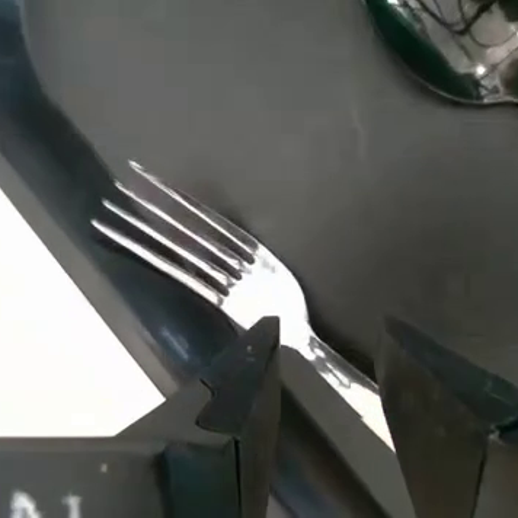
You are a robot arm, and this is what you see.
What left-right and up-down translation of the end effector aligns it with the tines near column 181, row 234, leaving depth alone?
43 mm left, then 12 mm up
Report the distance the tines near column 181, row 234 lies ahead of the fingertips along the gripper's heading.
46 mm
